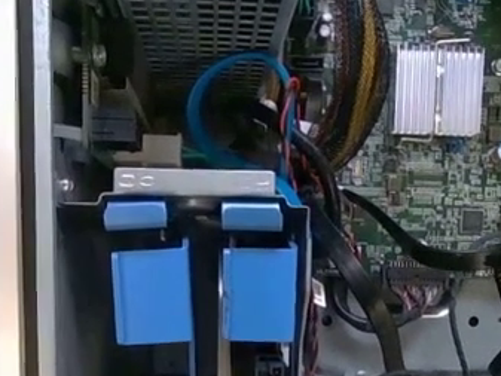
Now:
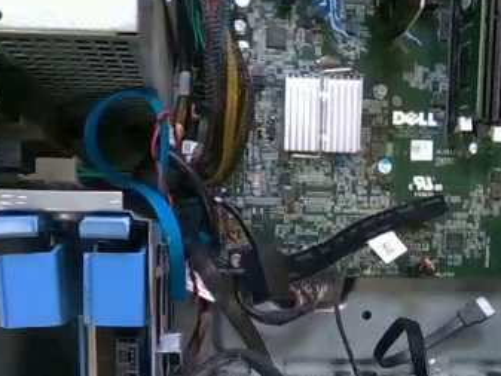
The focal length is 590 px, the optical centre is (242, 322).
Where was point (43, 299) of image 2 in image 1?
[171, 308]
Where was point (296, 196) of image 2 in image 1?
[402, 186]
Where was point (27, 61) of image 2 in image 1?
[141, 9]
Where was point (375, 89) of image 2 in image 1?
[494, 64]
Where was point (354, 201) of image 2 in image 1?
[467, 192]
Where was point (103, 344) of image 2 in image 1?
[238, 364]
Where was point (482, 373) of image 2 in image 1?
out of view
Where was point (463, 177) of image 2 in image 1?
out of view
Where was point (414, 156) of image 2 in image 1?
out of view
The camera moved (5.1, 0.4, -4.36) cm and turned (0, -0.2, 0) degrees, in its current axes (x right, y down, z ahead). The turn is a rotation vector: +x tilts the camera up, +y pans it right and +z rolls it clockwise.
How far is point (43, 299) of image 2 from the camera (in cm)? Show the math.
In image 1: (171, 308)
Lens distortion: small
Corrected for the turn = (171, 308) rotated by (0, 0.2, 0) degrees = (173, 308)
Shift in x = 173 - 43 = 130 px
Pixels from centre = 173 - 242 = -69 px
Depth = (focal length × move right - pixels from centre × move ahead) / shift = (590 × 5.1 - (-69) × (-4.36)) / 130 = (3009 - 300.84) / 130 = 2708.16 / 130 = 20.8 cm
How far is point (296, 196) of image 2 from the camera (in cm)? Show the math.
In image 1: (402, 186)
Lens distortion: small
Corrected for the turn = (402, 186) rotated by (0, 0.2, 0) degrees = (404, 186)
Shift in x = 404 - 296 = 108 px
Pixels from centre = 404 - 242 = 162 px
Depth = (focal length × move right - pixels from centre × move ahead) / shift = (590 × 5.1 - 162 × (-4.36)) / 108 = (3009 - (-706.32)) / 108 = 3715.32 / 108 = 34.4 cm
